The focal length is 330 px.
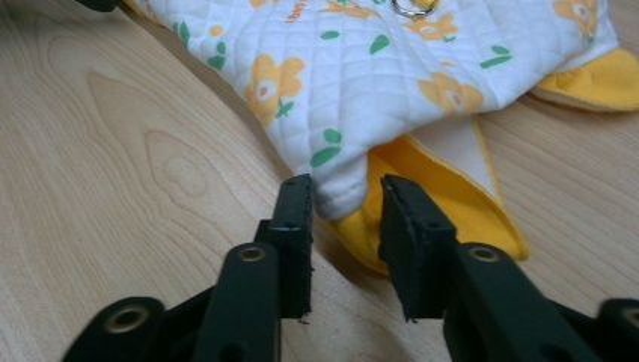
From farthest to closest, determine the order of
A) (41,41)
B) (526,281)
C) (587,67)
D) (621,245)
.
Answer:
1. (41,41)
2. (587,67)
3. (621,245)
4. (526,281)

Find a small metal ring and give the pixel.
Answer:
(410, 6)

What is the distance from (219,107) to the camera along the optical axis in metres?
0.15

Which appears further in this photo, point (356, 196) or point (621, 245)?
point (621, 245)

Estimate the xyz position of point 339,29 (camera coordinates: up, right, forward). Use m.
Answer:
(0.061, 0.009, 0.130)

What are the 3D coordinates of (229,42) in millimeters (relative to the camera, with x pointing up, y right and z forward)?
(61, -39, 143)

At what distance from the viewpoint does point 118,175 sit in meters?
0.14

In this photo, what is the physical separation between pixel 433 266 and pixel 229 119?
0.11 m

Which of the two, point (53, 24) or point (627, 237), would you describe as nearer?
point (627, 237)

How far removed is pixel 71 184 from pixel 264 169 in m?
0.08

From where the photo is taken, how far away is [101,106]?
0.509 ft

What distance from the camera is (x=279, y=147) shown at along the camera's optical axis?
0.10m

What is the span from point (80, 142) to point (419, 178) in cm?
14.4

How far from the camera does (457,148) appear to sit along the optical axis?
143 mm

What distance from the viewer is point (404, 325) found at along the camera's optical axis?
0.350 feet

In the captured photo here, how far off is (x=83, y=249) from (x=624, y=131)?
9.17 inches

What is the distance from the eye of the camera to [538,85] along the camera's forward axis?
5.85 inches

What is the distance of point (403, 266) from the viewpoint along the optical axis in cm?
7.9
